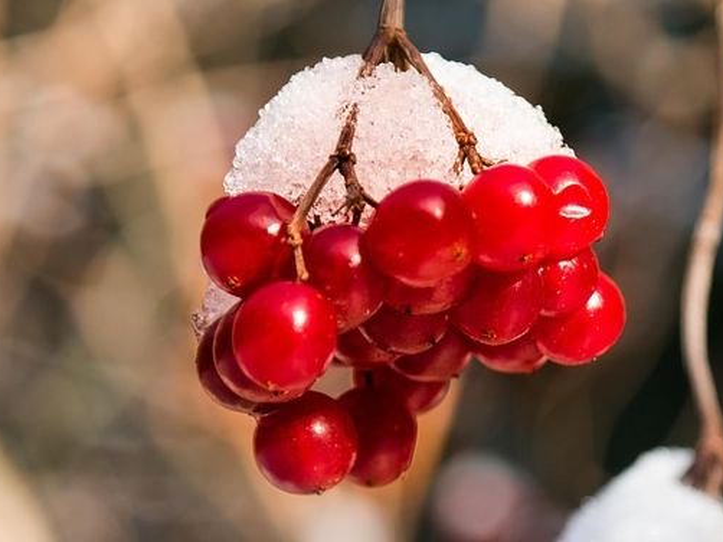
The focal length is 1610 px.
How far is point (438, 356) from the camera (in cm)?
14.5
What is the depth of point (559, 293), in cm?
13.9
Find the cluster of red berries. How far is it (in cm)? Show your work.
Pixel: (399, 309)
Endpoints: (203, 384), (604, 225)
Span in pixels = sqrt((604 - 203)^2 + (384 - 225)^2) = 431 px
Actual span ≈ 3.6 cm
Distance from the camera = focal length * actual span / span in pixels = 1610 * 3.6 / 431 = 13.4 cm
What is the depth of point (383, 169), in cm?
14.3
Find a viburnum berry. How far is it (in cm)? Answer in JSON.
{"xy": [284, 336], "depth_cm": 12.4}
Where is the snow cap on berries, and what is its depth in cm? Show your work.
Pixel: (379, 134)
Endpoints: (229, 172), (540, 108)
Span in pixels = sqrt((540 - 229)^2 + (172 - 108)^2) = 318 px
Actual span ≈ 2.9 cm
Distance from the camera = focal length * actual span / span in pixels = 1610 * 2.9 / 318 = 14.7 cm
